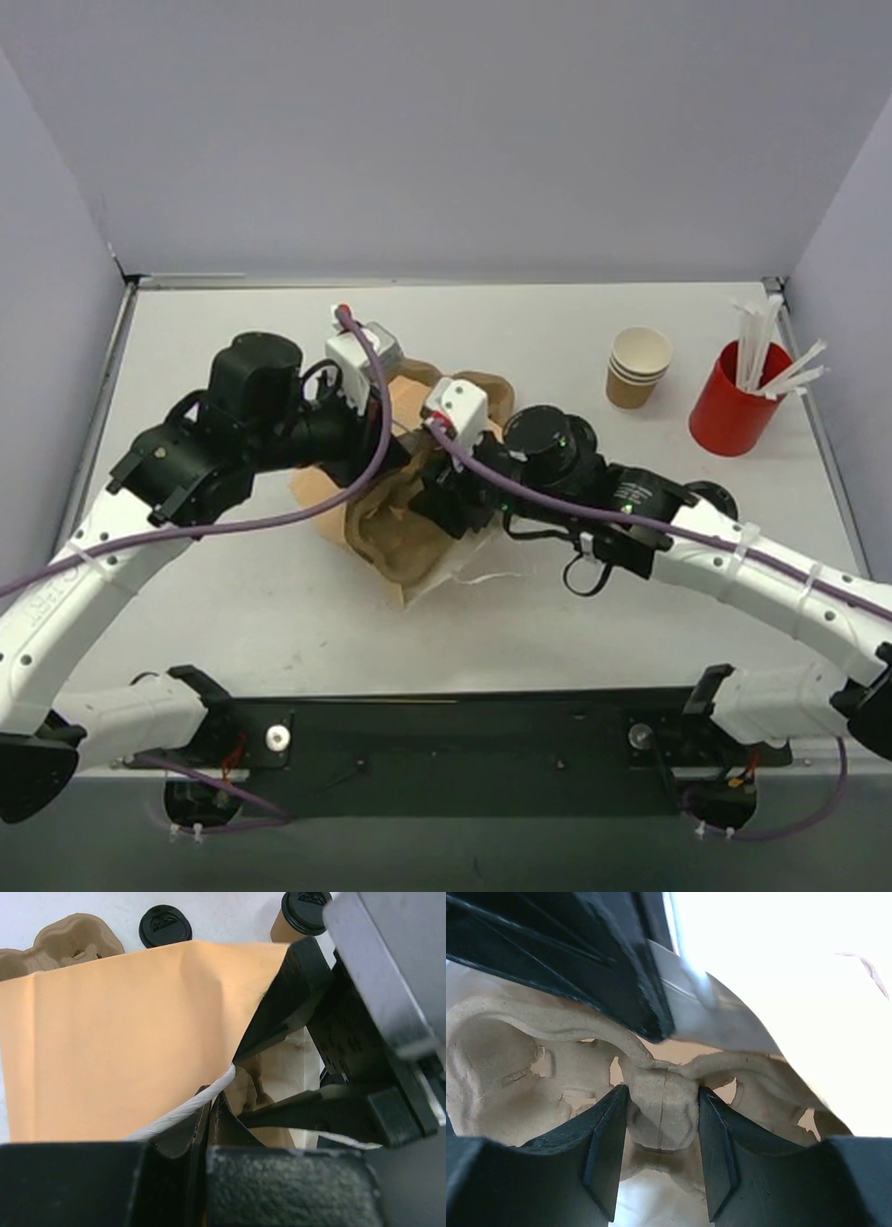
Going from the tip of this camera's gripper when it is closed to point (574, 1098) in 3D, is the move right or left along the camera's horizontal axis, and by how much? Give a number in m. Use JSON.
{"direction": "left", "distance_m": 0.052}

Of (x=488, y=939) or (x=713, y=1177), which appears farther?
(x=713, y=1177)

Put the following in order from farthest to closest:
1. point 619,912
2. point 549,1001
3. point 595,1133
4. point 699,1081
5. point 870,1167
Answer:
point 699,1081
point 549,1001
point 595,1133
point 619,912
point 870,1167

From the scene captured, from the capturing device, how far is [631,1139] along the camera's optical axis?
0.497ft

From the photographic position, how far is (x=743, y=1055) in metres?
0.114

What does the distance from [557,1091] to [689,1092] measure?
0.251ft

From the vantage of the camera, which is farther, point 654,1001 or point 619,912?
point 654,1001

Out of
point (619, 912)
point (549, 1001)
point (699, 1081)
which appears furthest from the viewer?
point (699, 1081)

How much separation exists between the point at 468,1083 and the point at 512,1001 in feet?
0.158

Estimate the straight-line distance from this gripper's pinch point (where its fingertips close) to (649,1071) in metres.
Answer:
0.022

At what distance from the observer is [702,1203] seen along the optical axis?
0.533 ft

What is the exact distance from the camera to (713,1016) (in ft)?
0.282

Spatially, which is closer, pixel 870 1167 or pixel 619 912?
pixel 870 1167

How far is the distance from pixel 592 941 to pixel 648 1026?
0.113 feet

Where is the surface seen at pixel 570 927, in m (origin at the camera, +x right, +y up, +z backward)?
(-0.024, 0.033, -0.069)

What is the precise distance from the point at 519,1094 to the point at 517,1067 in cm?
1.5

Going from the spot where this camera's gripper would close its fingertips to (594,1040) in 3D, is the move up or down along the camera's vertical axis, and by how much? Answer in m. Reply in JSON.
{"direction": "up", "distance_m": 0.028}

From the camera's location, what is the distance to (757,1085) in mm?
129

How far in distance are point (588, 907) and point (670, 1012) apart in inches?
1.52

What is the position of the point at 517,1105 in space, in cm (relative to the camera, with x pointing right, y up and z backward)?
(-8.1, -2.5, -14.7)

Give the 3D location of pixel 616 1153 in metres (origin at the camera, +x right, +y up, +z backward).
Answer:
(-0.021, -0.040, -0.116)

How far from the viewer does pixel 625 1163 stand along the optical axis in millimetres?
152

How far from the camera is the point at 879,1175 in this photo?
3.1 cm

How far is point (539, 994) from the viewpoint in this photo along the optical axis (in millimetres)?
115

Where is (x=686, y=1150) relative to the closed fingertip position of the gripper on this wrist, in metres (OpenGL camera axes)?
(0.013, -0.032, -0.001)

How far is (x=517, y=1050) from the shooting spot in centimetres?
14.1

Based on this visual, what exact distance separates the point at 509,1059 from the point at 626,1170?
8.5cm
